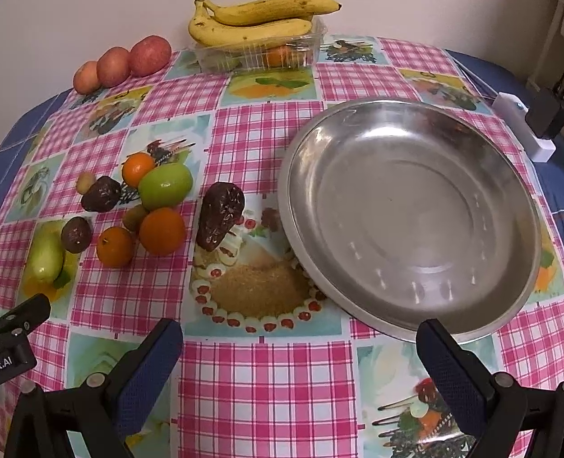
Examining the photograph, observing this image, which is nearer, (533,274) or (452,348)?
(452,348)

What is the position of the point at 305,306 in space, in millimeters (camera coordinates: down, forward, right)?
(54, 188, 16)

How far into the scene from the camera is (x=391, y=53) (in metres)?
0.368

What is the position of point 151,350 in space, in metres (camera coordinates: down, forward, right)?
(0.040, 0.078, -0.044)

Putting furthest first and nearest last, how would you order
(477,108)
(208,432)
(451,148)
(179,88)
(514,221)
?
(179,88) → (477,108) → (451,148) → (514,221) → (208,432)

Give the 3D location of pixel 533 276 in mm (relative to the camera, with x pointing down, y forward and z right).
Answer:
(34, 144, 192)

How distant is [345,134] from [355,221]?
9.0 cm

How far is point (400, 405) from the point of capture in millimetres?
143

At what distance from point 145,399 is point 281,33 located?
390mm

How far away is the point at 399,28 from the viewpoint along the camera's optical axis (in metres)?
0.381

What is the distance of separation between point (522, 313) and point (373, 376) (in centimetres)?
14.7

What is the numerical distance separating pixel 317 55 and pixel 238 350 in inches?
14.72

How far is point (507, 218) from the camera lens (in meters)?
0.195

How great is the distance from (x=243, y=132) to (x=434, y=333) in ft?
0.847

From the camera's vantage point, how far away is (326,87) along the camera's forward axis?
30.5 cm

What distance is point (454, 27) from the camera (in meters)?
0.350

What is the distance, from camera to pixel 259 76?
33.6cm

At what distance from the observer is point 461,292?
0.180 meters

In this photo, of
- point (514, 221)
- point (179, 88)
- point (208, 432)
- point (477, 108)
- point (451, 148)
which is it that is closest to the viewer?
point (208, 432)

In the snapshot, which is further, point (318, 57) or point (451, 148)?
point (318, 57)

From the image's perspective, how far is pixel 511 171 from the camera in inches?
7.69

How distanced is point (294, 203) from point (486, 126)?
276mm

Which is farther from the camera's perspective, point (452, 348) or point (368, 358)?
point (368, 358)
